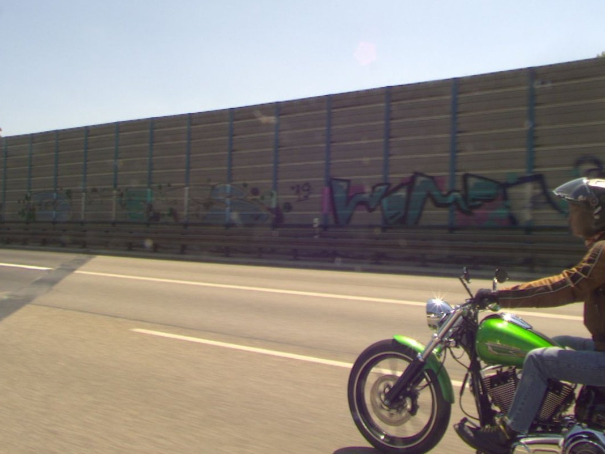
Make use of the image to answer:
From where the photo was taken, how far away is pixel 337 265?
14772 mm

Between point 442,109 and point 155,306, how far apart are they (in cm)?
982

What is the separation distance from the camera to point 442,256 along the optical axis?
15.0 metres

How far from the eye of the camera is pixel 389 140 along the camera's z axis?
1603 centimetres

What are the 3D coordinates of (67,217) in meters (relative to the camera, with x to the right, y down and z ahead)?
(-10.21, -0.40, 24.57)

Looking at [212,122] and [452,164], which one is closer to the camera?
[452,164]

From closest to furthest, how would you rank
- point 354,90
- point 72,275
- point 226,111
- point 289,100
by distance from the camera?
point 72,275, point 354,90, point 289,100, point 226,111

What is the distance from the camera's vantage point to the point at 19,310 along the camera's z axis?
854 cm

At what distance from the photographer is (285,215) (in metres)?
18.1

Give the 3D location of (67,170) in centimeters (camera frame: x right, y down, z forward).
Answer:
(-1025, -239, 2460)

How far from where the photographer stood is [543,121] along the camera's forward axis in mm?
13643

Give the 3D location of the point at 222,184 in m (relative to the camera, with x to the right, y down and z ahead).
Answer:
(-2.78, -1.45, 19.65)

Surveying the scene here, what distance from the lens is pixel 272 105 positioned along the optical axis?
18460 millimetres

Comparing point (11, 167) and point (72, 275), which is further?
point (11, 167)

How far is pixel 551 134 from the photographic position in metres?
13.6

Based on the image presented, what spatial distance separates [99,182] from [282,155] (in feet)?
30.6

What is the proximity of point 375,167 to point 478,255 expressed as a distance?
447 centimetres

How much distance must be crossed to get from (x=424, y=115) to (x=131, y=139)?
12.3 meters

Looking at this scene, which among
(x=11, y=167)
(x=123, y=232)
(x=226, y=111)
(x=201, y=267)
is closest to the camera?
(x=201, y=267)

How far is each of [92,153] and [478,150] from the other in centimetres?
1637

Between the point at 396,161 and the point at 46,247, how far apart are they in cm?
1428

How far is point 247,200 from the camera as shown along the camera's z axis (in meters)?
19.0
